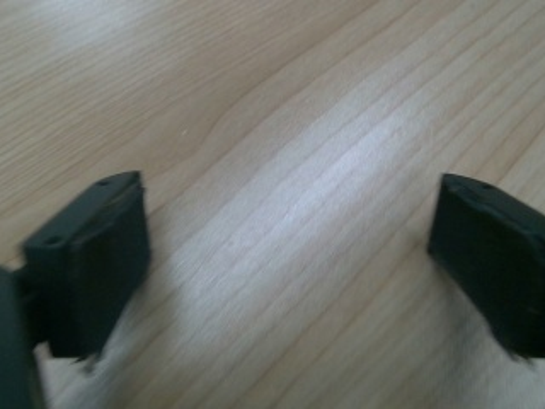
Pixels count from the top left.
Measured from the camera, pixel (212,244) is ten centimetres away.
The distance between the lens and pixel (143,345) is nine centimetres.
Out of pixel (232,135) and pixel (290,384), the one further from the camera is pixel (232,135).
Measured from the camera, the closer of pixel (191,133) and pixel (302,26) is pixel (191,133).
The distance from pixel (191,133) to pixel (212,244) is four centimetres.
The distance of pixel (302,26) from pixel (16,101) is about ten centimetres.
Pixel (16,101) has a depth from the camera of twelve centimetres.
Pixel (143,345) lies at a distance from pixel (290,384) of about four centimetres.
